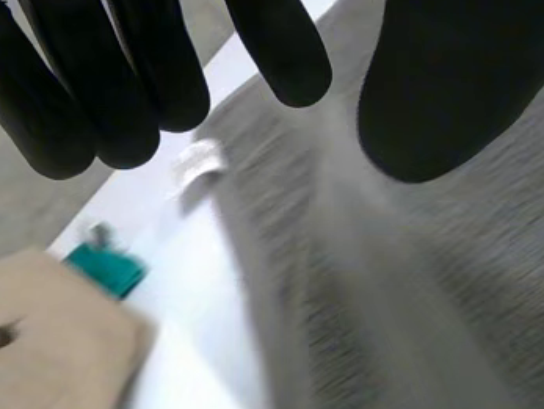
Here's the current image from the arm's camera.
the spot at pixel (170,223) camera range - 41 cm
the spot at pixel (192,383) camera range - 27 cm
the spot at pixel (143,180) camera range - 51 cm
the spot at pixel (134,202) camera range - 49 cm
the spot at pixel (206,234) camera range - 36 cm
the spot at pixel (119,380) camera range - 29 cm
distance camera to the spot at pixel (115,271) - 38 cm
